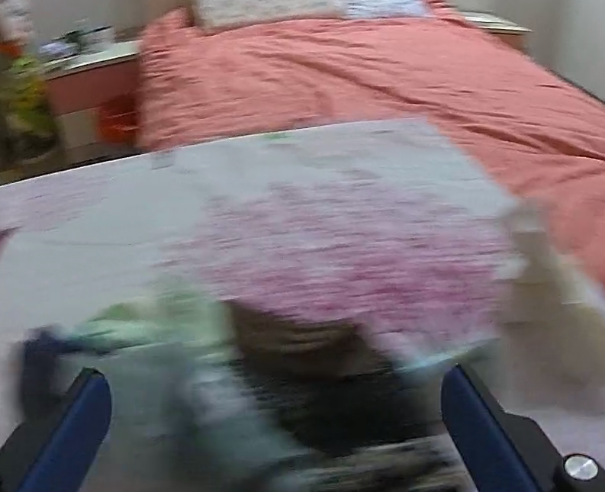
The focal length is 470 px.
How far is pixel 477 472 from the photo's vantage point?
8.8 centimetres

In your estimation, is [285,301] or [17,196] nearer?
[285,301]

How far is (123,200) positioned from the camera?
361 mm

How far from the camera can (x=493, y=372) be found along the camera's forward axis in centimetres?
22.9

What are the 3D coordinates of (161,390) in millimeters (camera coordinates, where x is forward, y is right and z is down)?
(159, -51, 52)

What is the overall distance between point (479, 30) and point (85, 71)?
1.692 metres

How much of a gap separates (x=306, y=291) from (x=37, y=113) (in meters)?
2.063

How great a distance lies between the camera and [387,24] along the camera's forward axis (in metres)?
1.822

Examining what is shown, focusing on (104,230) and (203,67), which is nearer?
(104,230)

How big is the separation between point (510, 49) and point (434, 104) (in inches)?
30.98

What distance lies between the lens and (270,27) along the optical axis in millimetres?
1759

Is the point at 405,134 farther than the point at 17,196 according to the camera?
Yes

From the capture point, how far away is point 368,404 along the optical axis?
18.7cm

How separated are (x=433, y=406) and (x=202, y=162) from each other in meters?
0.298

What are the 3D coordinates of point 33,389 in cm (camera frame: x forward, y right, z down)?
(17.3, -11.6, 6.2)

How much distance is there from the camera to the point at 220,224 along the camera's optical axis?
33.3cm

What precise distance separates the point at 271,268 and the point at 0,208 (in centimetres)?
26.3

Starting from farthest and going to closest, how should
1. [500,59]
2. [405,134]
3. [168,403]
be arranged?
[500,59]
[405,134]
[168,403]

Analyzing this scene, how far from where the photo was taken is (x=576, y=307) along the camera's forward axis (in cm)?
21.0

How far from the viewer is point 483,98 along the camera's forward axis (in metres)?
1.237

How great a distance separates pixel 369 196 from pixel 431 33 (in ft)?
5.570

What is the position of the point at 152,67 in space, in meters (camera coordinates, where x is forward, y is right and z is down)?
(1.447, -0.500, -0.606)

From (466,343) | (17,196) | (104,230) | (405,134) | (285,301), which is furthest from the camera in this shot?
(405,134)
